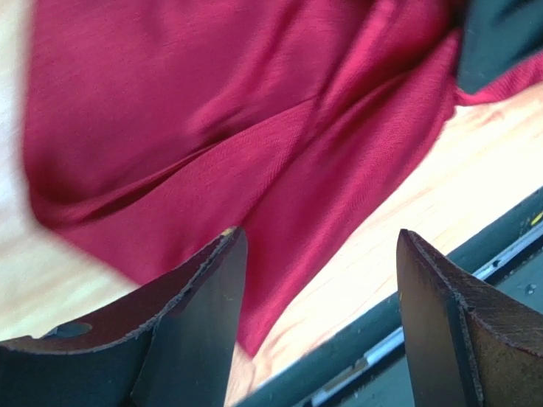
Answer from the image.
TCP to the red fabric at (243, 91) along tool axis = 7.8 cm.
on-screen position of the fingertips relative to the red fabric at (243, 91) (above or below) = Below.
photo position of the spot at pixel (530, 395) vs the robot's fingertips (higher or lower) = Lower.
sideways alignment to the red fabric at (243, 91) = 3.4 cm to the left.
